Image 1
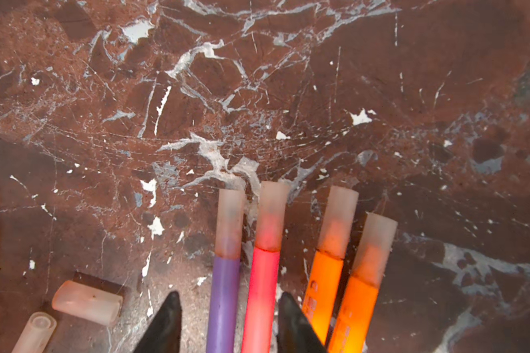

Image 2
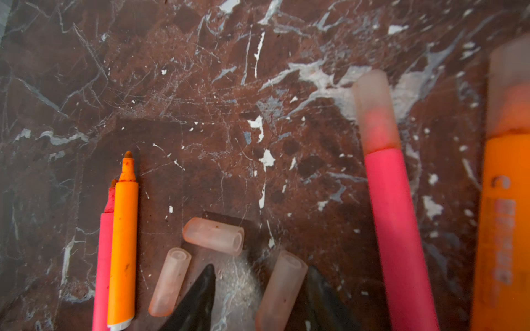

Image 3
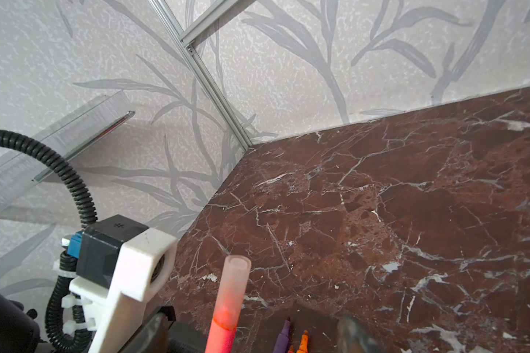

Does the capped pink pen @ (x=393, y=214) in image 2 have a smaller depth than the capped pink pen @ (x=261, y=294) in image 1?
Yes.
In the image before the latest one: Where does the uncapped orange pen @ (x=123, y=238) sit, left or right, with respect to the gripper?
left
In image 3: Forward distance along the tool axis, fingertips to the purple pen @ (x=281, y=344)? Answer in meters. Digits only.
0.143
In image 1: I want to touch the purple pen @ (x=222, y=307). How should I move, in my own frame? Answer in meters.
left: 0.000, down: 0.052 and forward: 0.035
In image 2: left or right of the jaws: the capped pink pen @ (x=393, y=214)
right
